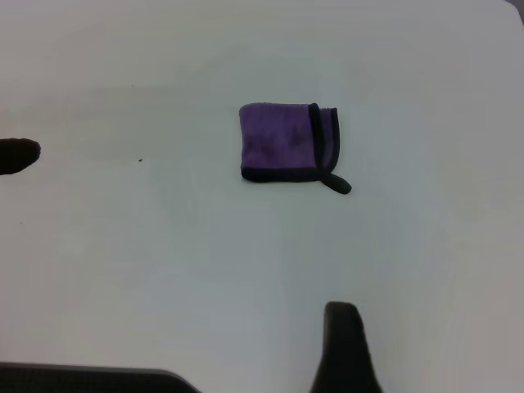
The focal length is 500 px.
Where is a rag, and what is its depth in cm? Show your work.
Pixel: (286, 141)
Endpoints: (242, 147), (339, 149)
Span in pixels = sqrt((339 - 242)^2 + (149 - 147)^2) = 97 px
Physical span: about 11.5 cm
Distance = focal length * physical span / span in pixels = 500 * 11.5 / 97 = 59.3 cm
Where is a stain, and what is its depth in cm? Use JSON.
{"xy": [16, 155], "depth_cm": 60.1}
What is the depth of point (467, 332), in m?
0.48
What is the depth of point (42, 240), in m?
0.54
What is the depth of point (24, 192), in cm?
57.2
